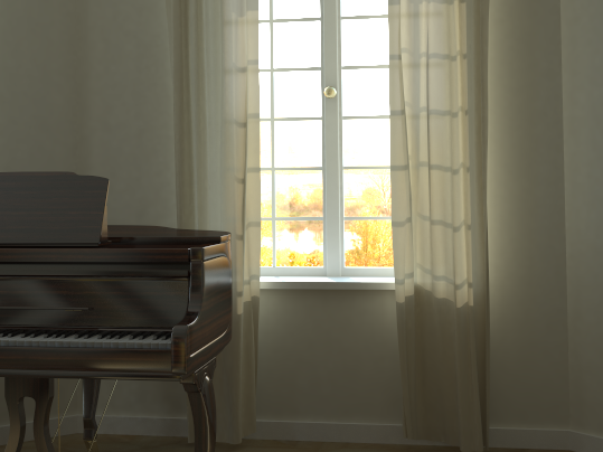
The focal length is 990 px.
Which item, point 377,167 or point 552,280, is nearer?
point 552,280

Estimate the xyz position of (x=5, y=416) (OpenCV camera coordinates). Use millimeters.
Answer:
(-1609, 1032, 5419)

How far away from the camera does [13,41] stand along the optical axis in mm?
5377

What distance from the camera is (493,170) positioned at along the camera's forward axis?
17.4 ft

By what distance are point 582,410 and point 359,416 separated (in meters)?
1.15

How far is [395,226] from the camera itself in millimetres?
5200

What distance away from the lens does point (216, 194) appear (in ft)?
17.6

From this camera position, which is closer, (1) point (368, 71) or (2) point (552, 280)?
(2) point (552, 280)

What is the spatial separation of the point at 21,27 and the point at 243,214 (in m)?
1.63

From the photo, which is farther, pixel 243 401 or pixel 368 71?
pixel 368 71

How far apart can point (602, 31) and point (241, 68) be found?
73.1 inches

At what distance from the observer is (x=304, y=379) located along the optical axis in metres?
5.48

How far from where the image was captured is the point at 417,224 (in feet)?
17.3

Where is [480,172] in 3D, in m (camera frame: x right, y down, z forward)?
(0.93, -0.28, 5.18)

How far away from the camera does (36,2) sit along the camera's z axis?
544 cm

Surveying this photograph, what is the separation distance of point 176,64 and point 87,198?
1.75 m

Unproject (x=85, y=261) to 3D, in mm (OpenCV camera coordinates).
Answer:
(-784, 127, 3595)

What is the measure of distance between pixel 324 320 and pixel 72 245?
2.08 metres

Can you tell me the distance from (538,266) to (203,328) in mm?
2381

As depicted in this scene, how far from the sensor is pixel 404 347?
5.19 m

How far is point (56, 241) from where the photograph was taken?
144 inches
